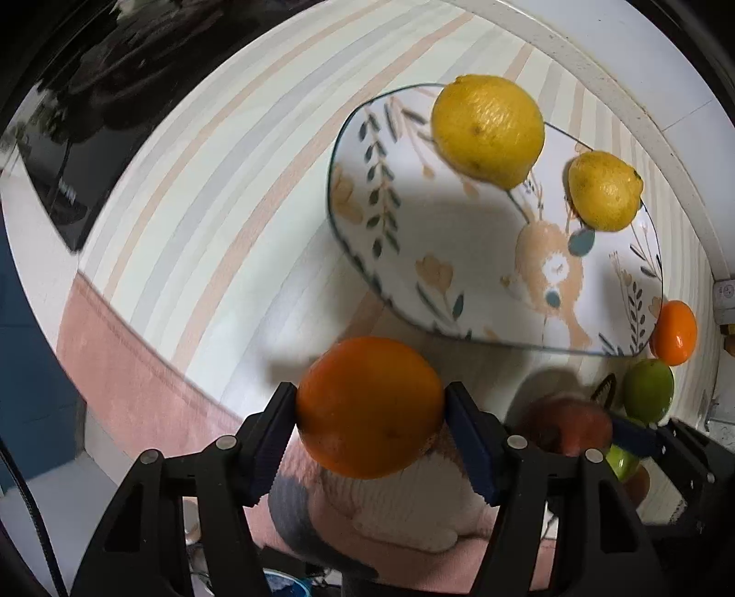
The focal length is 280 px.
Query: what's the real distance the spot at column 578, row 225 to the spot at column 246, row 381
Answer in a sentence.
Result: In the real scene, the spot at column 578, row 225 and the spot at column 246, row 381 are separated by 24.4 centimetres, point to point.
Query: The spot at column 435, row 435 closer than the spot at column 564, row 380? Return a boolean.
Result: True
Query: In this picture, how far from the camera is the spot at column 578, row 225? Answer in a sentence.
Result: The range from the camera to the spot at column 578, row 225 is 15.8 centimetres.
